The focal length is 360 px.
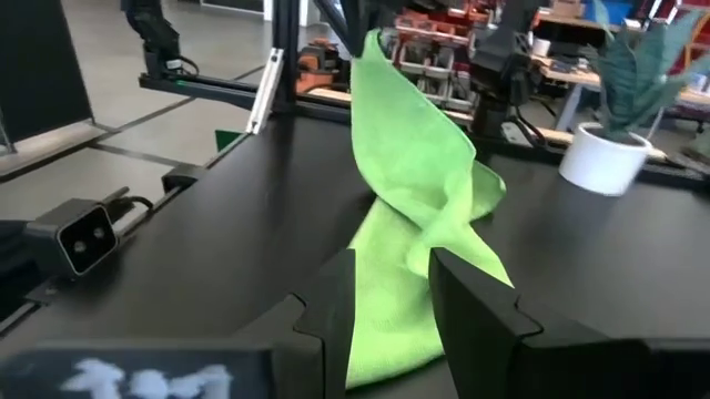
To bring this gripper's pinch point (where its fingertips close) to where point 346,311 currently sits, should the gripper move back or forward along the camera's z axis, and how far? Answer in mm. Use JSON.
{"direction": "back", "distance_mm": 27}

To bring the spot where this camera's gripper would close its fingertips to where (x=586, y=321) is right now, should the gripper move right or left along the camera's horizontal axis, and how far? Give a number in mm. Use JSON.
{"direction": "right", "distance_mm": 182}

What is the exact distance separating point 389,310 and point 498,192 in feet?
0.809

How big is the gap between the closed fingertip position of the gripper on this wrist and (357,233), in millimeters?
244

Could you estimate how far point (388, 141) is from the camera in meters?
0.407

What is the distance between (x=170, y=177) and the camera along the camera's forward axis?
1.335 feet

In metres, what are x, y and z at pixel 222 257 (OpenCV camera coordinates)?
(-0.116, 0.048, 0.311)

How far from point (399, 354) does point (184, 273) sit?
0.594 ft

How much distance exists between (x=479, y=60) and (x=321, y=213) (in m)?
0.362

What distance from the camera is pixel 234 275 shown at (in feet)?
0.970

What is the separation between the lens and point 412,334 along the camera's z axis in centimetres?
26.2

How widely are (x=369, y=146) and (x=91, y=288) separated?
0.940 ft

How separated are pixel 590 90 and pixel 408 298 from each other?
2.351 m

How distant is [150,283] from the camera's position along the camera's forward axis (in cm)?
27.8

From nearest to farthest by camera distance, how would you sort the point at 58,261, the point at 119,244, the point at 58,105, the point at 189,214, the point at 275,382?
the point at 275,382 < the point at 58,261 < the point at 119,244 < the point at 189,214 < the point at 58,105

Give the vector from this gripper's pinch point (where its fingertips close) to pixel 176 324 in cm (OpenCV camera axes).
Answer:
(-13.7, 6.7, 14.2)

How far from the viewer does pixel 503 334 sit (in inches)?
2.44

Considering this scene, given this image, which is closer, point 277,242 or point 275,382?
point 275,382

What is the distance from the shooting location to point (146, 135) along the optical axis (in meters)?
2.312

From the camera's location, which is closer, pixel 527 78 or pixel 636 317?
pixel 636 317

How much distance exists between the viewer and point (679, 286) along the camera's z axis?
356mm

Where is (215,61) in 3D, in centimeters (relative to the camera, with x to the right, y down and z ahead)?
(-131.1, -130.3, 332.7)

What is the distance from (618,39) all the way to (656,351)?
53.9 centimetres

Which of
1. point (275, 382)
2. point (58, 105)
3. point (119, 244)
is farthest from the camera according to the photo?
point (58, 105)

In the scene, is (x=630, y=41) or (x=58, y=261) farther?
(x=630, y=41)

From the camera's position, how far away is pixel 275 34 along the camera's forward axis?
583mm

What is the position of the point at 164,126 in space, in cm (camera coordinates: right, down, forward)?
(-130.8, -51.1, 243.9)
